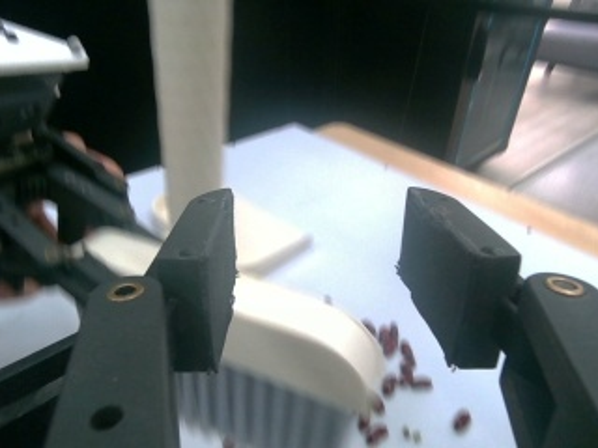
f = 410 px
Point (x=8, y=68) — depth in meters? Tell me briefly. -> Roughly 0.17 m.
I need to know which of point (x=264, y=66) and point (x=516, y=129) is farther from the camera. Tell me briefly. -> Looks like point (x=516, y=129).
Would you say point (x=382, y=144) is behind point (x=475, y=376), depth-wise, from the camera's view? -> Yes.
Report the point-to-point distance between point (x=8, y=68) and point (x=438, y=92). Measure in meters. Tell me briefly. -> roughly 1.44 m
What is the direct line distance between point (x=449, y=45) and point (x=382, y=144) in meters? Tell me briefly. -> About 0.89 m apart.
More than 0.6 m between the camera and point (x=449, y=45)? -> Yes.
Estimate the camera's range to point (x=438, y=92). Measure in meters. Tell me briefly. -> Looks like 1.42 m.
